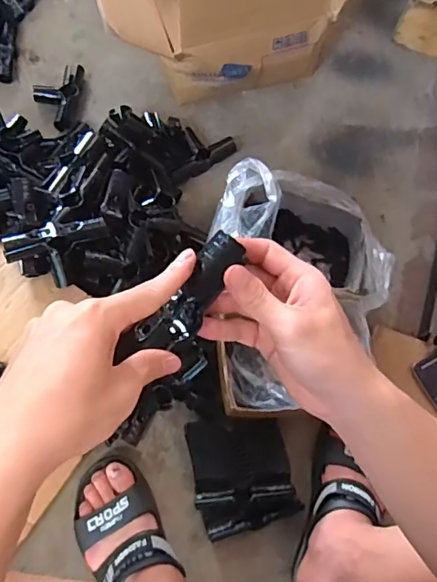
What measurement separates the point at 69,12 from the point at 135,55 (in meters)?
0.190

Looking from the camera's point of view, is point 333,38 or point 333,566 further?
point 333,38

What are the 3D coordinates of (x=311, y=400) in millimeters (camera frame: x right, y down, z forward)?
(65, 77, 372)

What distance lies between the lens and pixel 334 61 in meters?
1.032

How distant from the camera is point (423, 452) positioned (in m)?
0.357

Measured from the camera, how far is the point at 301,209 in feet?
2.710

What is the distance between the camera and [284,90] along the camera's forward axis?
3.244 feet

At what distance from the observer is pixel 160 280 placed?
12.96 inches

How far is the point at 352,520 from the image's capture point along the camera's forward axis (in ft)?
2.041

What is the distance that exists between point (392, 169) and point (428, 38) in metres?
0.247

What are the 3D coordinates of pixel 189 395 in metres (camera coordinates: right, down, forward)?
(-0.044, 0.150, 0.738)

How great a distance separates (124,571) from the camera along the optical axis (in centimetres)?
61.0

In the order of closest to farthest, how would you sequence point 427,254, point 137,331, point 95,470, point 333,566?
point 137,331 < point 333,566 < point 95,470 < point 427,254

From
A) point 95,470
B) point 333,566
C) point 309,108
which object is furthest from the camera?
point 309,108

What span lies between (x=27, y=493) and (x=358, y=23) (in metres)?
1.110

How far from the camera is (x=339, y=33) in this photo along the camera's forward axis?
3.424 feet

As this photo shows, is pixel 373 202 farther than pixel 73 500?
Yes

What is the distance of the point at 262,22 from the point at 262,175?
291 millimetres

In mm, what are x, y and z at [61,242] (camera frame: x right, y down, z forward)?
(-201, -63, 621)

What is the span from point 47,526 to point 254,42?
0.819 m

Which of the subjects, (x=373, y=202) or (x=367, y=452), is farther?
(x=373, y=202)

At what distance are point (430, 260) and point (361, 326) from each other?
234 mm

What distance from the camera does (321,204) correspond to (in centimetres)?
80.8
